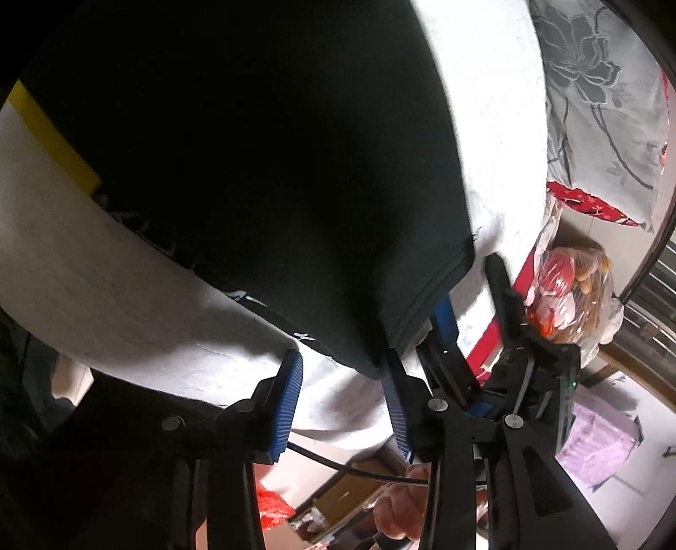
Depth estimate for the point at column 317, row 268, please. Use centimeters. Leave out the unit. 10.7
Compute the depth of the point at column 290, row 380 in camera coordinates. Use centimeters. Leave out the unit. 10.2
Checking: how far is the white quilted bed near column 490, row 127 from my camera right now (centimeters)? Leave out the unit. 14.8
